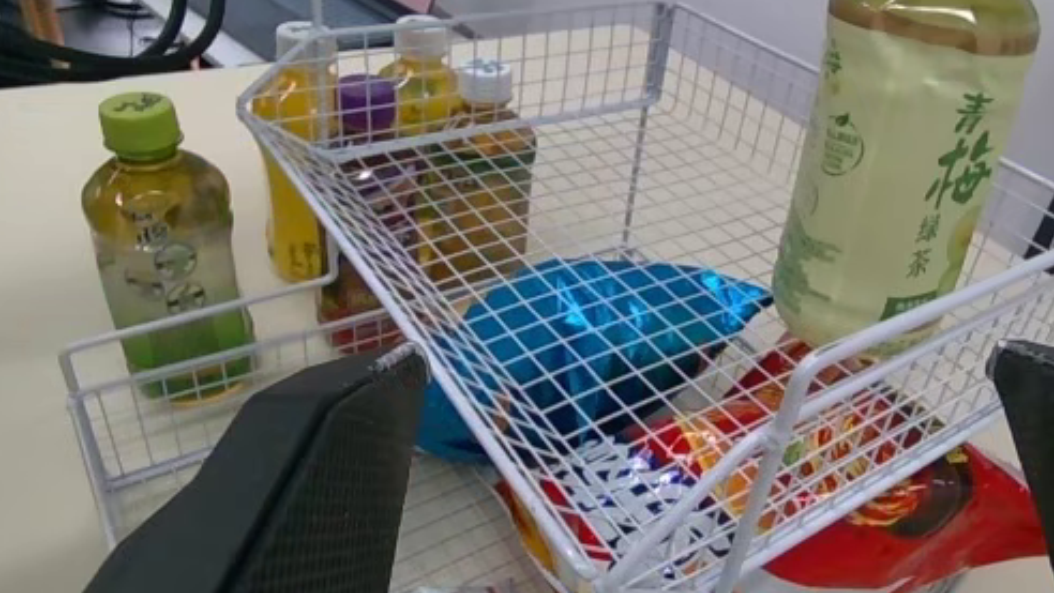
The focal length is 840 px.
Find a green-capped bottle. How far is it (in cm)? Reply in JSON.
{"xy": [930, 46], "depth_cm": 23.0}
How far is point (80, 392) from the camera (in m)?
0.358
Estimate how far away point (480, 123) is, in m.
0.445
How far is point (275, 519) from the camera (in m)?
0.062
